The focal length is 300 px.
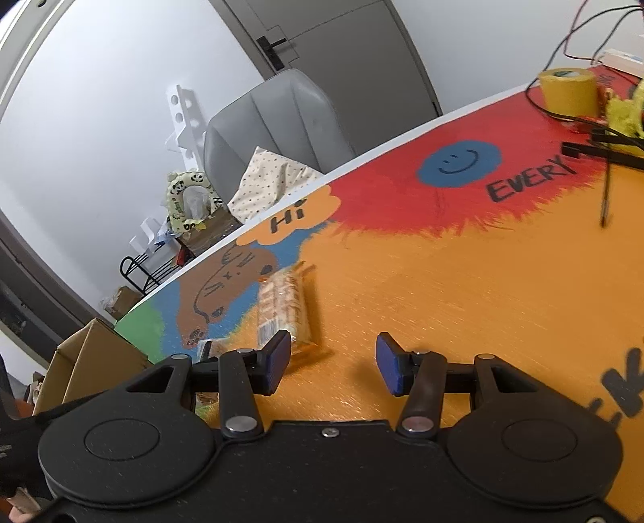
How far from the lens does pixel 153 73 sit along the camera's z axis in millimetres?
1246

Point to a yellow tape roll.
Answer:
(568, 91)

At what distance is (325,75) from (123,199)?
155.1 centimetres

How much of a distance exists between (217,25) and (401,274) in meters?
1.758

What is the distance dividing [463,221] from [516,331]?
0.351 ft

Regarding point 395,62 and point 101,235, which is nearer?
point 395,62

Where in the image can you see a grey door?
(342, 52)

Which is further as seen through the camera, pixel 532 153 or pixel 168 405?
pixel 532 153

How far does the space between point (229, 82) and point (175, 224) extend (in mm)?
870

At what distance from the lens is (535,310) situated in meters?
0.144

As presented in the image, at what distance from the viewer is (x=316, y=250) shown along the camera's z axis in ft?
0.964

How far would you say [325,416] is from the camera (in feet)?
0.553

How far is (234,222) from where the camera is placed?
1.604 metres

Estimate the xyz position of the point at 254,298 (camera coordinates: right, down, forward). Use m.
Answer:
(-0.076, 0.032, 0.291)

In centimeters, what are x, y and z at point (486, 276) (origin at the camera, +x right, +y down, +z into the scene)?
(10.1, 0.7, 17.9)

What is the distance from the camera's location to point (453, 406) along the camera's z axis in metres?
0.129

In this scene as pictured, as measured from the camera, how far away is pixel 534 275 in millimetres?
158

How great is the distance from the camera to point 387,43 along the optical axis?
1.349 meters

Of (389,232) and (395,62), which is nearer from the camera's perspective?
(389,232)
